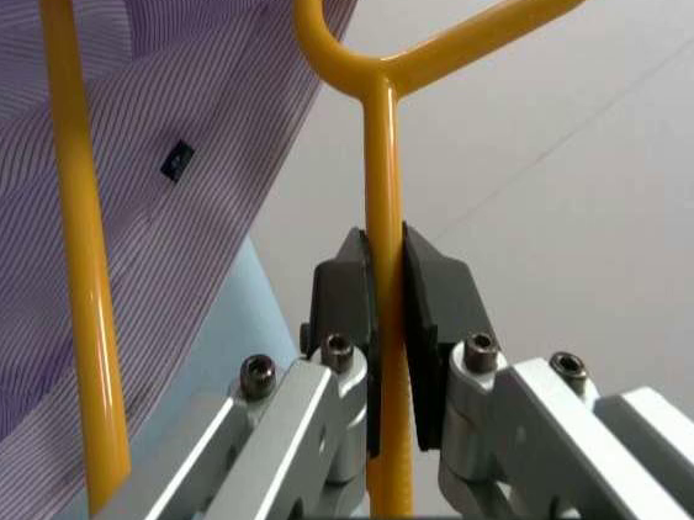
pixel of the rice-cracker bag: rice-cracker bag not visible
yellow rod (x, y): [381, 208]
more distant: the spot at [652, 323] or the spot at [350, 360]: spot at [652, 323]
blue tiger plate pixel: blue tiger plate not found
